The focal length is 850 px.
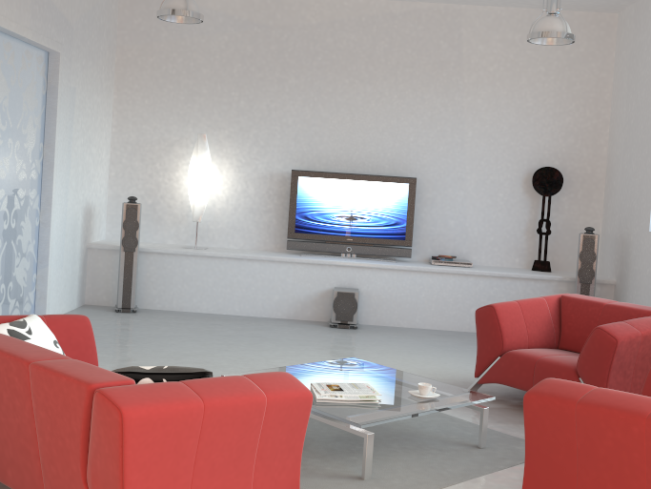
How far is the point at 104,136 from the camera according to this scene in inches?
361

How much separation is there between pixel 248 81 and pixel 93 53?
1.69 m

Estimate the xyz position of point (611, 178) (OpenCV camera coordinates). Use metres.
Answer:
(3.06, -0.71, 9.05)

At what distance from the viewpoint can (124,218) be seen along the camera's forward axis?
8538mm

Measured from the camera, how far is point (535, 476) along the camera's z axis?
3629 millimetres

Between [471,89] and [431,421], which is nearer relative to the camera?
[431,421]

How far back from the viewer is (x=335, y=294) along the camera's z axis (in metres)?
8.53

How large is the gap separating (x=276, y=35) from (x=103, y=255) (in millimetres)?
3049

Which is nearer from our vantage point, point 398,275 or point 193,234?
point 398,275

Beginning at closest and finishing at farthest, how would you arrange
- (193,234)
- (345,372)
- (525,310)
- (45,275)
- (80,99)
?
1. (345,372)
2. (525,310)
3. (45,275)
4. (80,99)
5. (193,234)

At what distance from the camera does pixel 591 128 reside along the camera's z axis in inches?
363

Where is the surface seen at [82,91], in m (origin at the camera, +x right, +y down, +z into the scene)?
(-2.42, -1.52, 8.34)

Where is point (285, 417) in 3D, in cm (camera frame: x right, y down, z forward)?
(-16, 67, 330)

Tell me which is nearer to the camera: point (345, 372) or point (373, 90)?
point (345, 372)

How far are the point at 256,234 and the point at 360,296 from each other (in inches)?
56.7

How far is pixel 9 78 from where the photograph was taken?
6.80m

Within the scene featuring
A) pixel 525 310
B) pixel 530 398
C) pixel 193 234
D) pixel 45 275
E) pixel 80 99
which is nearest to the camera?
pixel 530 398

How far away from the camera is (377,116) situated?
9.31 meters

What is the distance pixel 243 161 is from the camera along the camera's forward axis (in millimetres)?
9394

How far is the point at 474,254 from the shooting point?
938cm

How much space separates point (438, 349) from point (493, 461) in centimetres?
315

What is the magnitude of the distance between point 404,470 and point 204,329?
3.93 meters

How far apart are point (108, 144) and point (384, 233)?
3.21 metres
